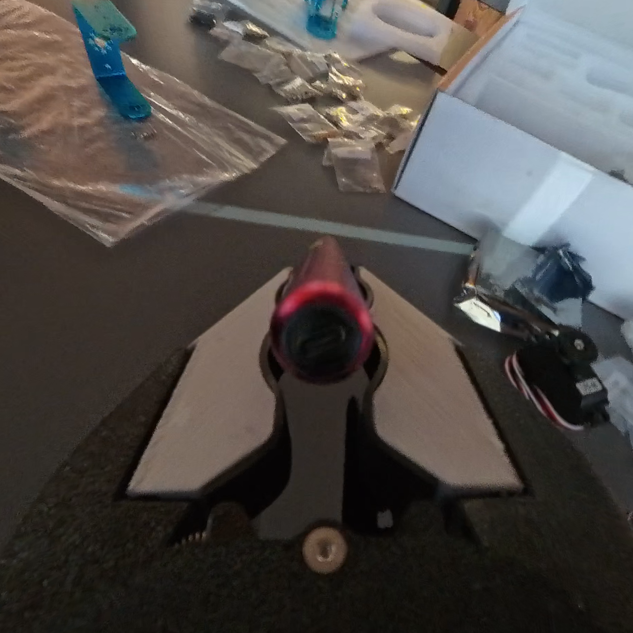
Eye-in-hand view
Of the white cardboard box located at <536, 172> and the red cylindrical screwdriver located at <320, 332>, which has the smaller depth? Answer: the red cylindrical screwdriver
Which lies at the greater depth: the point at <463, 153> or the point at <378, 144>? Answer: the point at <378, 144>
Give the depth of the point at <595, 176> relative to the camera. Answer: about 8.7 inches
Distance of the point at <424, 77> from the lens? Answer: about 17.2 inches
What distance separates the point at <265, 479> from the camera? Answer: about 2.9 inches
